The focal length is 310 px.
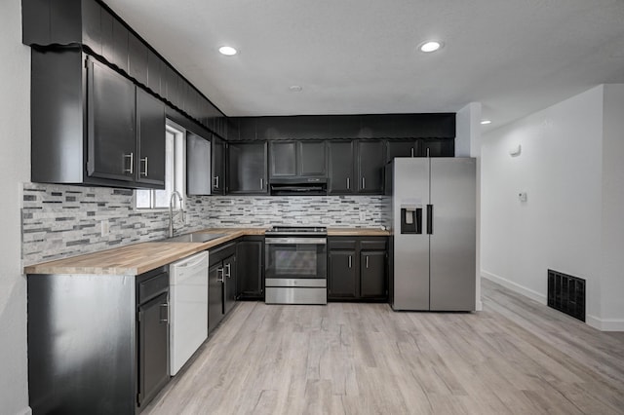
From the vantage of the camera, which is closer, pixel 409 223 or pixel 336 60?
pixel 336 60

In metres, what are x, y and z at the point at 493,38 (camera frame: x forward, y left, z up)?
(2.32, -1.35, 1.26)

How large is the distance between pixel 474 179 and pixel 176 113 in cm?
335

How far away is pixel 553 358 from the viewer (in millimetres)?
2633

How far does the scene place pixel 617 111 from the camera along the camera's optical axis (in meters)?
3.28

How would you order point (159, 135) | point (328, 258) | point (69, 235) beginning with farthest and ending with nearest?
point (328, 258)
point (159, 135)
point (69, 235)

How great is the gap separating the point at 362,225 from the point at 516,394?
2.84 metres

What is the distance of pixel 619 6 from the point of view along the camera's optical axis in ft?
6.40

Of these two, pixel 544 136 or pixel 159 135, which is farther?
pixel 544 136

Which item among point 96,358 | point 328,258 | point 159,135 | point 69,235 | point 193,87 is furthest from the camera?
point 328,258

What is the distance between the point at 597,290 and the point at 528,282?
1.08 metres

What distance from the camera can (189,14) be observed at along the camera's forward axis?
203cm

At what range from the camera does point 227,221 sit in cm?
479

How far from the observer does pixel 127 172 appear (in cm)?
216

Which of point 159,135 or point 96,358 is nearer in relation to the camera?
point 96,358

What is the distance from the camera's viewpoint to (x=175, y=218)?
11.8ft

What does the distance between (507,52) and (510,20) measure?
506 mm

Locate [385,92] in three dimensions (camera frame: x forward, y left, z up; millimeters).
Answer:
(3459, -816, 1280)

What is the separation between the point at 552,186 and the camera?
3953mm

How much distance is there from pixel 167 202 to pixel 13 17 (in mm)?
2065

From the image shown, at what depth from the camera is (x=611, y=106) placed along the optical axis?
3.28 m

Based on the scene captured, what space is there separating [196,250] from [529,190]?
443 cm

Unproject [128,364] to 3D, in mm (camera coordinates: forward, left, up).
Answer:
(1738, 1023, -877)
